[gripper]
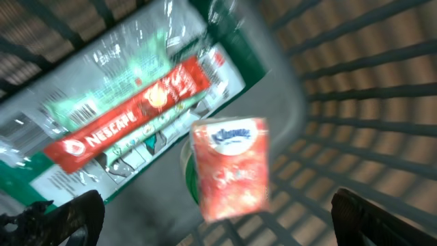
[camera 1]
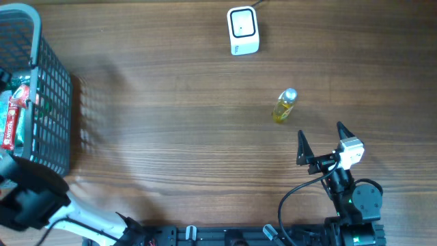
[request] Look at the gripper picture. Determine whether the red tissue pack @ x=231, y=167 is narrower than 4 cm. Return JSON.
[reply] {"result": false}
